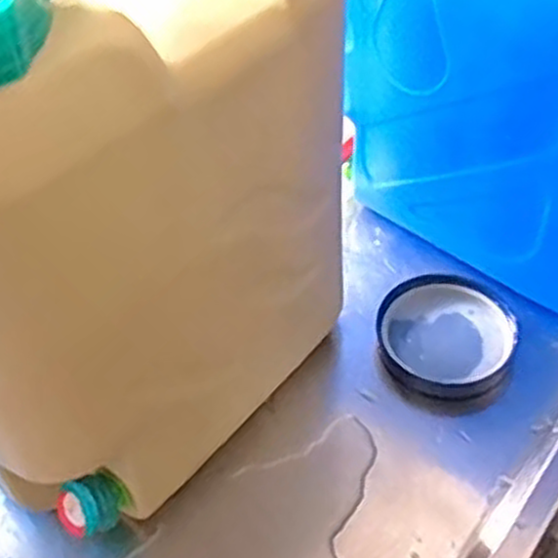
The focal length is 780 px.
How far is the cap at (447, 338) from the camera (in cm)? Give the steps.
Edge pixels: (376, 334), (518, 334)
True size ≈ 12.9 cm
Size in pixels = 518 − 376 = 142 px
Distance from the camera = focal length × true size / size in pixels = 780 × 12.9 / 142 = 70.9 cm
